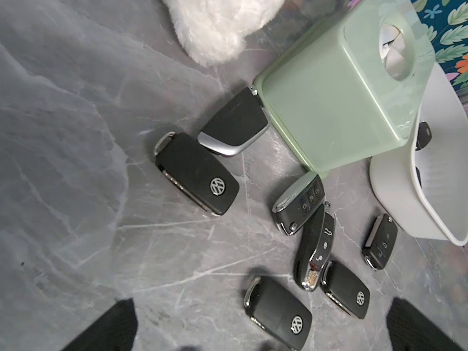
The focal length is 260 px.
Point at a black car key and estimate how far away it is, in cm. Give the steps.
Position in the image: (189, 166)
Edge pixels: (180, 189), (211, 154)
Size in the image = √((211 − 180)² + (189 − 154)²) = 47 px
True size ≈ 3.3 cm
Distance = focal length × true size / size in the image = 260 × 3.3 / 47 = 18.3 cm
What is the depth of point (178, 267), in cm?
18.5
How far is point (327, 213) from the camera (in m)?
0.263
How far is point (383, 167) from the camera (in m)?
0.317
